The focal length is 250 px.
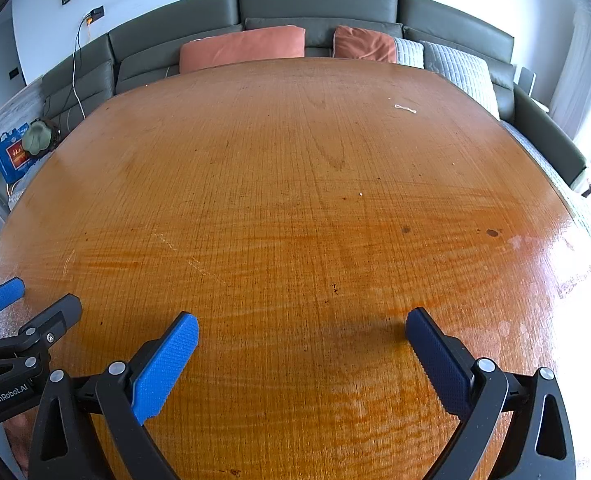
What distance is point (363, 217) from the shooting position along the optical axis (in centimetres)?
15.1

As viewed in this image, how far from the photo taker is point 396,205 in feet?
0.515

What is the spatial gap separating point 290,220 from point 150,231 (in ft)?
0.309

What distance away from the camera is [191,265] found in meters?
0.133

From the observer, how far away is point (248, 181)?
0.173 meters

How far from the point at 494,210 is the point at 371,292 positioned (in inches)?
5.29

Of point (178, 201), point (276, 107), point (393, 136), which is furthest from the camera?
point (276, 107)

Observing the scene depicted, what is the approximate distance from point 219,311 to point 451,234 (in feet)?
0.481

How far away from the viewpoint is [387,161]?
18.6 cm

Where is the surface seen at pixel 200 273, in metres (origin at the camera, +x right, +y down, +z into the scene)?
(-0.052, 0.018, 0.130)

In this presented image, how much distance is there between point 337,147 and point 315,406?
18.3 cm

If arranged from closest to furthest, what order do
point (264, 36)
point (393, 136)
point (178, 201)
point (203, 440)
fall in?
point (203, 440) < point (178, 201) < point (393, 136) < point (264, 36)

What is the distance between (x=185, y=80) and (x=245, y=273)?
0.426 metres

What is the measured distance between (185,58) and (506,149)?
1154 mm

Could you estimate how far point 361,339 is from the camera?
4.25 inches

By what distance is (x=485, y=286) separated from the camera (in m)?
0.119

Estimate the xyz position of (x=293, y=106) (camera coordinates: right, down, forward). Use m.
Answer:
(-0.003, -0.145, 0.249)

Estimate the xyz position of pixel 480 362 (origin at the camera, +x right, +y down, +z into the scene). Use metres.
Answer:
(0.060, 0.040, 0.059)

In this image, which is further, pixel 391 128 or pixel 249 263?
pixel 391 128

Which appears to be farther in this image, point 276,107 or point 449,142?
point 276,107

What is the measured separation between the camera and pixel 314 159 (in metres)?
0.187

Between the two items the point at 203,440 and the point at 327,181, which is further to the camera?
the point at 327,181

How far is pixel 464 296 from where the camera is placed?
0.383ft
